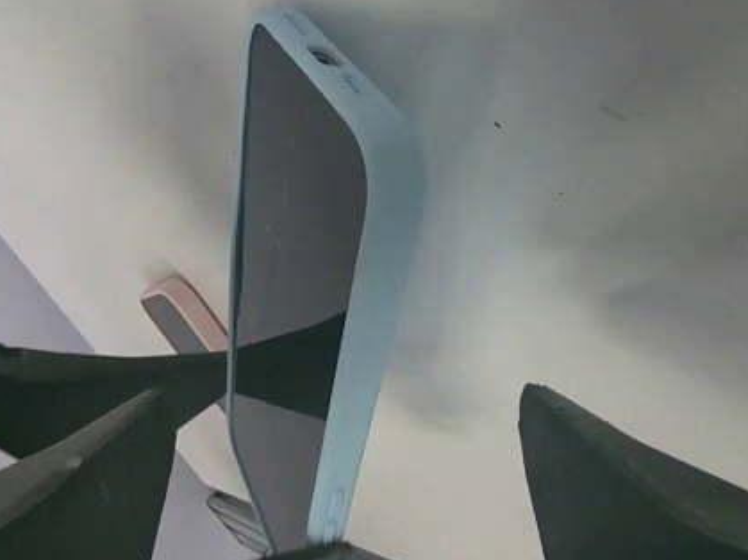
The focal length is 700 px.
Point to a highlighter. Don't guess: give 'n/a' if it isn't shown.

n/a

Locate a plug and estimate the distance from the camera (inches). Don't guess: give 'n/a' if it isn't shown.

n/a

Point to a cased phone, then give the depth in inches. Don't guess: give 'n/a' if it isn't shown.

(313,282), 6.3 in

